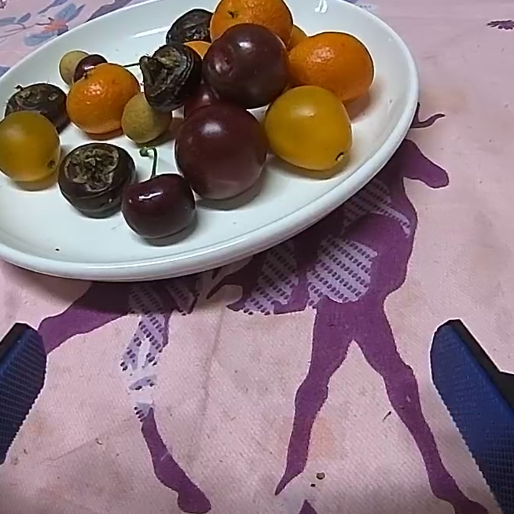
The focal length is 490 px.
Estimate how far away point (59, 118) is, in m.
0.28
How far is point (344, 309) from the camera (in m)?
0.17
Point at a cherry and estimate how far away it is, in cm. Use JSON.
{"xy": [159, 208], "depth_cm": 19.2}
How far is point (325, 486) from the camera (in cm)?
12.6
